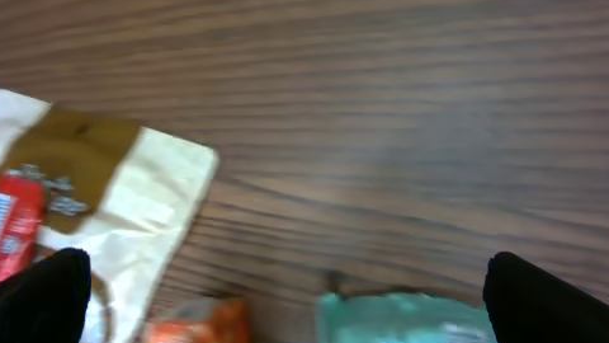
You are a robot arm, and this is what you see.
**To center the gripper's aim on the orange snack packet near (x=206, y=327), which vertical direction in the camera picture?
[A] up [B] down**
[B]

**How far is the teal packet near (x=391, y=322) from the end of the gripper fingers?
[A] 95 mm [B] 61 mm [C] 38 mm**
[A]

**If the hand keeps moving straight where it points, how far until the fingertips are level with the snack bag near (x=126, y=174)?
[A] 55 mm [B] 200 mm [C] 381 mm [D] 105 mm**
[D]

**The orange snack packet near (x=206, y=327) — how far ahead of the fingertips along the approach axis?
[A] 9 mm [B] 35 mm [C] 15 mm [D] 22 mm**
[B]

